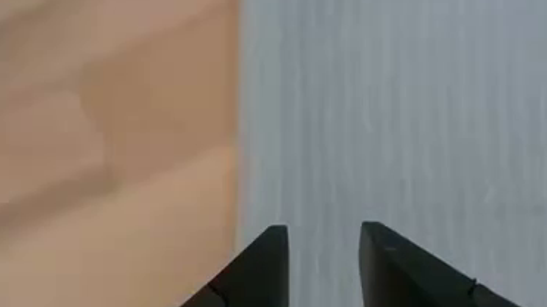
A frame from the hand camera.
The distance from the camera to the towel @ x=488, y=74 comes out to 18.7 cm.
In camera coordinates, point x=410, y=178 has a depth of 18.3 cm.
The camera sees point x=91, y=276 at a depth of 17.9 cm.
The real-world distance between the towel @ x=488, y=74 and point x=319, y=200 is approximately 8.3 cm.
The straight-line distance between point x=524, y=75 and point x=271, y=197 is 11.0 cm.
